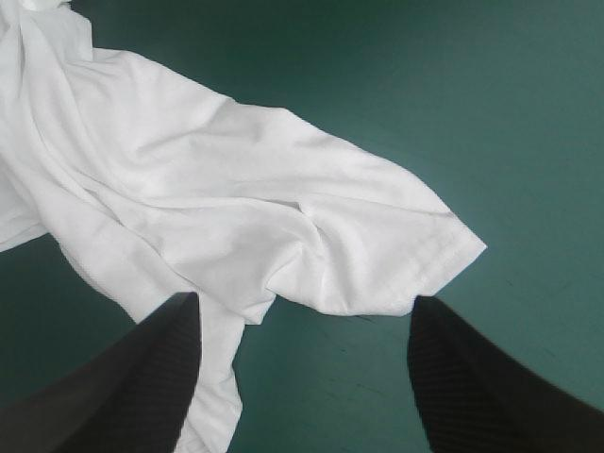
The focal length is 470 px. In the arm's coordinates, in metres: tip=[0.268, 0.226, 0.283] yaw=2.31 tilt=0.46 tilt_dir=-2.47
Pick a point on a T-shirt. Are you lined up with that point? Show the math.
T-shirt: pixel (284, 217)
Spot straight below the gripper: (290, 280)
Gap right in the image ≈ -0.006 m
Gap up in the image ≈ 0.043 m
Image right, in the arm's axes = (cos(yaw), sin(yaw)) = (cos(2.31), sin(2.31)) = (-0.674, 0.739)
Image up, in the arm's axes = (-sin(yaw), cos(yaw)) = (-0.739, -0.674)
Move = gap right × image right + gap up × image up = -0.006 × (-0.674, 0.739) + 0.043 × (-0.739, -0.674) = (-0.028, -0.033) m
Goal = tip + move = (0.268, 0.226) + (-0.028, -0.033) = (0.240, 0.193) m
Distance to move = √((-0.028)² + (-0.033)²) = 0.043 m
Lined up (within 0.02 m)? 0.043 ≥ 0.02, so no
